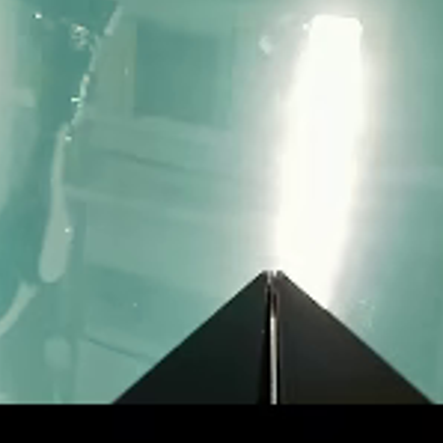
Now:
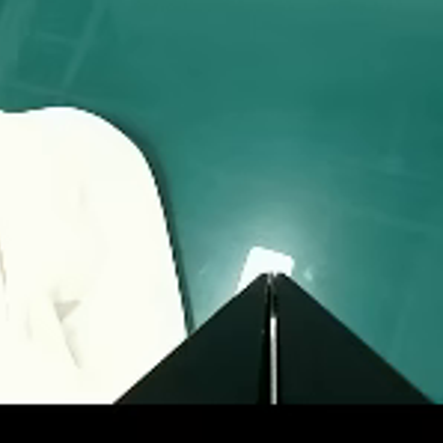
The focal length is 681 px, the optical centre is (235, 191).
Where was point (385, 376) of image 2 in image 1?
on the gripper
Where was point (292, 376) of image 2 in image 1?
on the gripper
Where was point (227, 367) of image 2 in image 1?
on the gripper
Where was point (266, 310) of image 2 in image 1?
on the gripper
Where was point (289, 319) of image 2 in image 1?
on the gripper
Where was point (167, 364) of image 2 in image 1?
on the gripper
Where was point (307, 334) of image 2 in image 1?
on the gripper
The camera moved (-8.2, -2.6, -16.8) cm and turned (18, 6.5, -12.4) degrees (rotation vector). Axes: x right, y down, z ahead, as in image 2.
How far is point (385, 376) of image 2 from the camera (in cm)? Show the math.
Match in image 1: it moves with the camera, so can't triangulate
Estimated depth: about 11.1 cm
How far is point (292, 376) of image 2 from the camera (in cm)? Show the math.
Match in image 1: it moves with the camera, so can't triangulate
Estimated depth: about 11.3 cm
